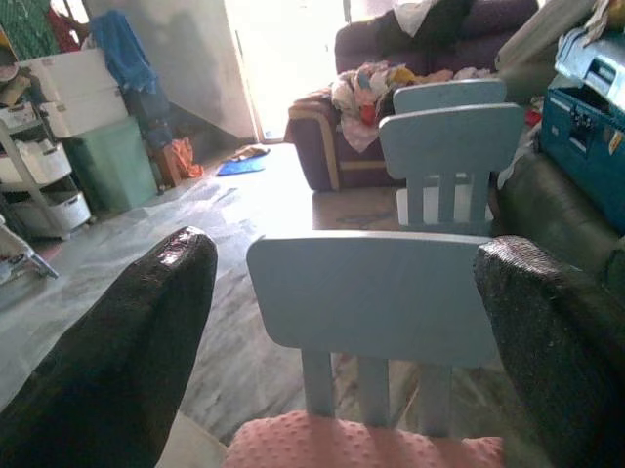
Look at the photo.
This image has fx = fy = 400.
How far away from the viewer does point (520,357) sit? Approx. 8.0 cm.
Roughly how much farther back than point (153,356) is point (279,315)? Approx. 56.1 cm.
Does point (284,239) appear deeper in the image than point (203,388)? No.
